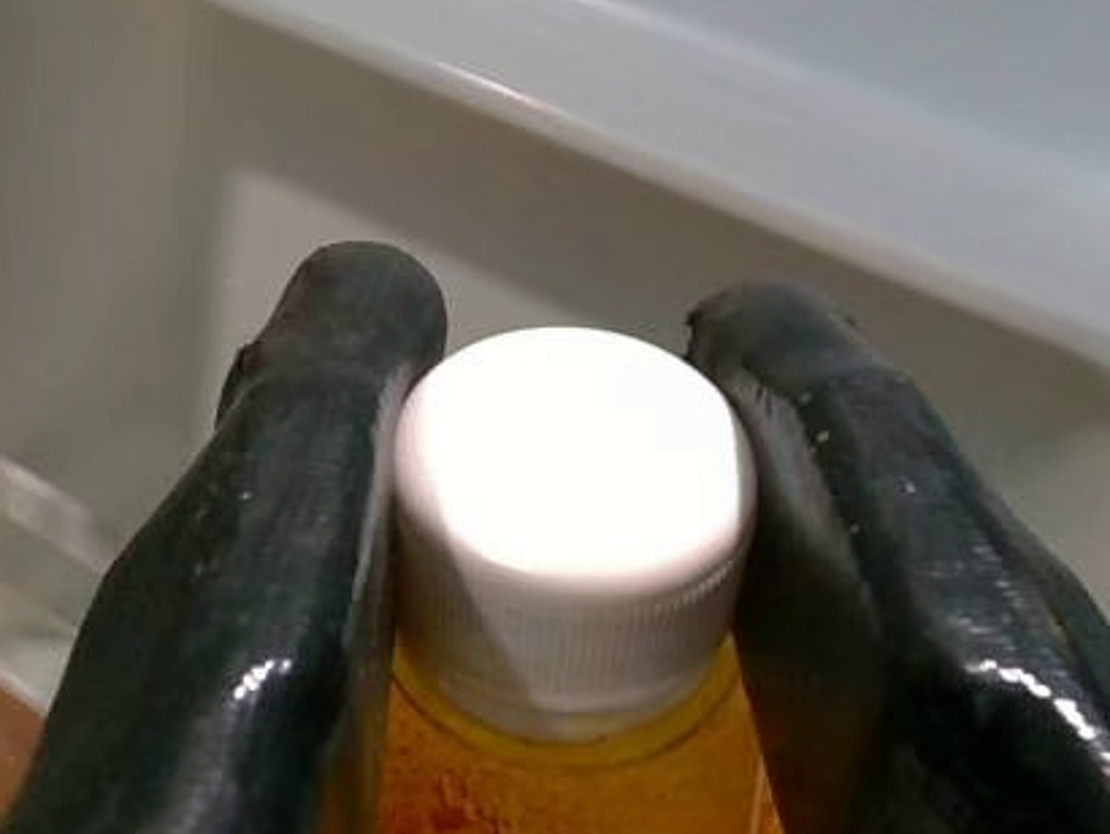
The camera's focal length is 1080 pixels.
Would the white cap go between two walls 4cm apart?
(1) Yes
(2) No
=> 1
What's the distance from my viewpoint to the bottle?
(1) 8.0cm
(2) 12.3cm
(3) 5.2cm
(4) 3.4cm
=> 1
